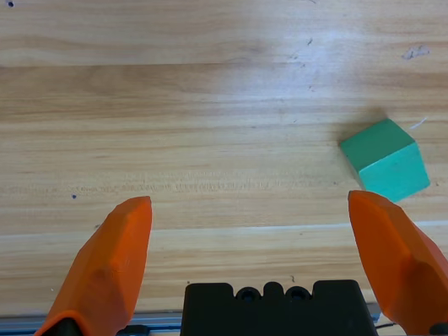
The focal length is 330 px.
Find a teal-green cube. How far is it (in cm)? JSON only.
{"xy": [384, 154], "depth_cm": 21.5}
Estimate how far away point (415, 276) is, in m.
0.092
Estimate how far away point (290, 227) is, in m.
0.295
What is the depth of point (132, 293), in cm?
10.9
